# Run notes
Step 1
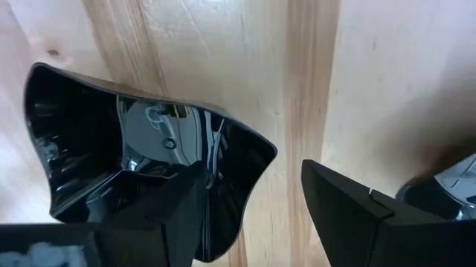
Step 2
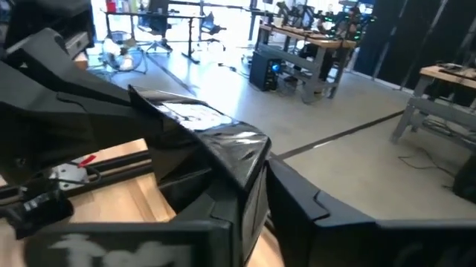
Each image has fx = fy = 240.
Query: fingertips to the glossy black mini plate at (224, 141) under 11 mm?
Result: no
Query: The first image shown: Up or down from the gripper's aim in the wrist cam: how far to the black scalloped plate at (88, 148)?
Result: Shift 8 mm up to line up.
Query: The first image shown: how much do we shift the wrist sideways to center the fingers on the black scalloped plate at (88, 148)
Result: Around 81 mm to the left.
